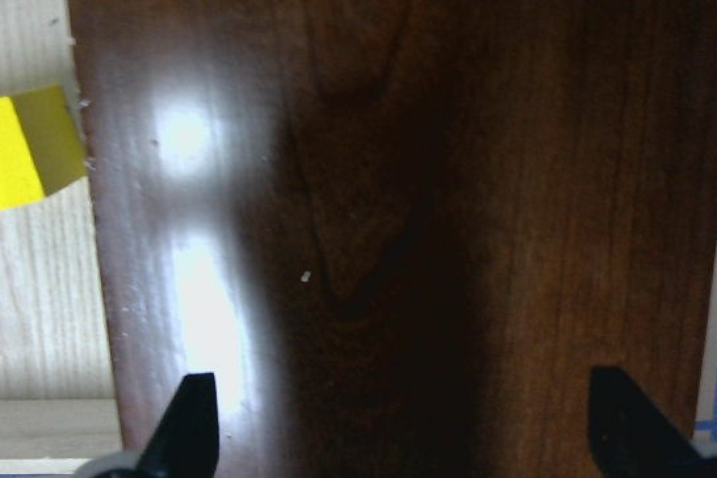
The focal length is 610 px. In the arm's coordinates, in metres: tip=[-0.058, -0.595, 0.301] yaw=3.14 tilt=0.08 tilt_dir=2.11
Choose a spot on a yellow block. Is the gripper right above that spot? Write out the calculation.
Yellow block: pixel (1, 152)
Spot straight below the gripper: (373, 262)
Error right in the image ~ -0.165 m
Error up in the image ~ 0.045 m
Image right, in the arm's axes = (cos(yaw), sin(yaw)) = (cos(3.14), sin(3.14)) = (-1.000, 0.002)
Image up, in the arm's axes = (-sin(yaw), cos(yaw)) = (-0.002, -1.000)
Move = error right * image right + error up * image up = -0.165 * (-1.000, 0.002) + 0.045 * (-0.002, -1.000) = (0.165, -0.045) m
Goal = tip + move = (-0.058, -0.595) + (0.165, -0.045) = (0.107, -0.640) m
Distance to move = sqrt(0.165**2 + (-0.045)**2) = 0.171 m
Lined up (within 0.02 m)? 0.171 >= 0.02, so no
